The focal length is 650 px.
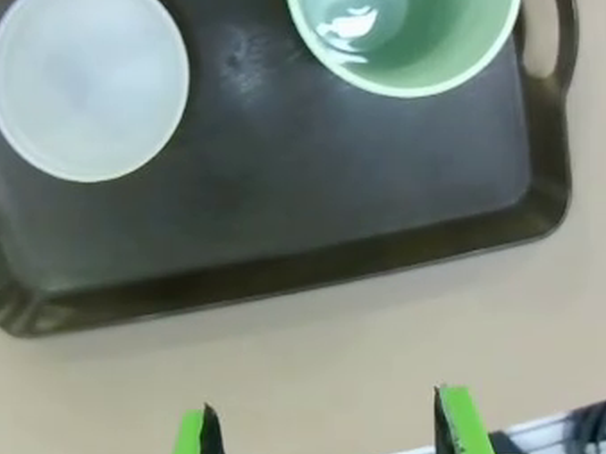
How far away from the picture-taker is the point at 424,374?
0.475 meters

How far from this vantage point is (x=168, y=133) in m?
0.356

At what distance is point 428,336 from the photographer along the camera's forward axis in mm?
464

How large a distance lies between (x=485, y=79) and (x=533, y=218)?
10.5 centimetres

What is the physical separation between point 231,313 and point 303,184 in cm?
10.1

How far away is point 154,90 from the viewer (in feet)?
1.169

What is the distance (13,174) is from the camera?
0.378 meters

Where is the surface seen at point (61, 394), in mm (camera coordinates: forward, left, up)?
(433, 172, -121)

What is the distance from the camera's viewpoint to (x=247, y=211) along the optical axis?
41.0 cm

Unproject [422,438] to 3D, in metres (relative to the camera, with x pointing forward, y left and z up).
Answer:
(0.494, -0.095, -0.169)

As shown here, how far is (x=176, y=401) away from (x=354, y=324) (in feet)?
0.456

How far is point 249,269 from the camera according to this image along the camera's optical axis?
418 mm

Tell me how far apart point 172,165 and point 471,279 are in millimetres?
224

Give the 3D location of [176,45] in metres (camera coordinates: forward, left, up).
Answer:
(0.347, 0.071, 0.101)

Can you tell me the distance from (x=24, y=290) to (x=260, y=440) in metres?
0.204

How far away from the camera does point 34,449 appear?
44.5cm

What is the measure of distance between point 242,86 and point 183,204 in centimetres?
8.3

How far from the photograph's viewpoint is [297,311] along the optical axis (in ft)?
1.450
